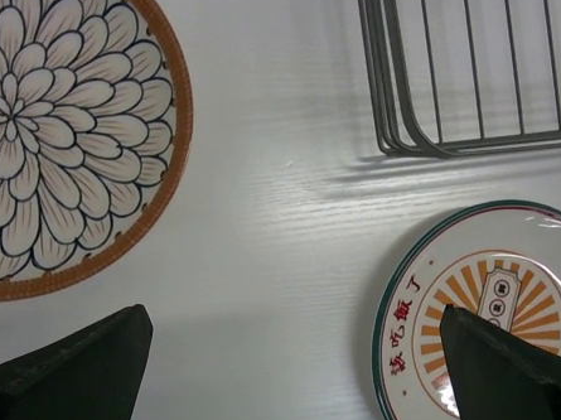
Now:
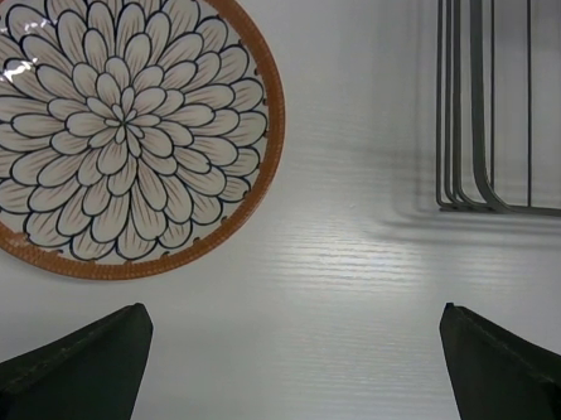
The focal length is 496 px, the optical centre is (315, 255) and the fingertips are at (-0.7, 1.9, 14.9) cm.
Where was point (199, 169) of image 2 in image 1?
[109, 154]
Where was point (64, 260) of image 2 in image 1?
out of view
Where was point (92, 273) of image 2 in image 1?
[7, 293]
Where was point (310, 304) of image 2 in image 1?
[262, 278]
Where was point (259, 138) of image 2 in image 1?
[167, 108]
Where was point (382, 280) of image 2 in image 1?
[335, 239]
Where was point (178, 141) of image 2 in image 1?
[79, 127]
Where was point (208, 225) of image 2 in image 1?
[129, 216]
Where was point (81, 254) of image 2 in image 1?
out of view
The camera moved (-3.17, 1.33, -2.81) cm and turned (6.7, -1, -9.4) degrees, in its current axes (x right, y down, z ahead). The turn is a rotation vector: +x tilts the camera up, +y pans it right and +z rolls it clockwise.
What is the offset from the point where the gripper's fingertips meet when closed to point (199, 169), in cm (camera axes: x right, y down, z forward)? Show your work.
Same point in image 1: (109, 154)
Lens distortion: small
Corrected for the turn = (109, 154) rotated by (-6.7, 1, 9.4) degrees = (137, 183)
Parallax in x = 137 - 199 = -62 px
Pixels from centre = 137 - 315 = -178 px
Depth = (focal length * move right - pixels from centre * move ahead) / parallax = (496 * (-3.17) - (-178) * (-2.81)) / (-62) = (-1572.32 - 500.18) / (-62) = -2072.5 / (-62) = 33.4 cm
Right of the camera = (x - centre x) * depth / focal length = (199 - 315) * 33.4 / 496 = -7.8 cm
Down from the camera = (y - centre y) * depth / focal length = (169 - 255) * 33.4 / 496 = -5.8 cm
Offset = (right, down, depth) - fingertips = (-7.8, -5.8, 33.4) - (-0.7, 1.9, 14.9) = (-7.1, -7.7, 18.5) cm
Between the fingers? no
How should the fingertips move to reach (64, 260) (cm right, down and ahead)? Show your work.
Same point in image 1: out of view, so can't triangulate
Depth by eye ~ 28.8 cm
Right of the camera = (x - centre x) * depth / focal length = (64 - 315) * 28.8 / 496 = -14.6 cm
Down from the camera = (y - centre y) * depth / focal length = (260 - 255) * 28.8 / 496 = 0.3 cm
Offset = (right, down, depth) - fingertips = (-14.6, 0.3, 28.8) - (-0.7, 1.9, 14.9) = (-13.9, -1.6, 13.9) cm
Between the fingers? no
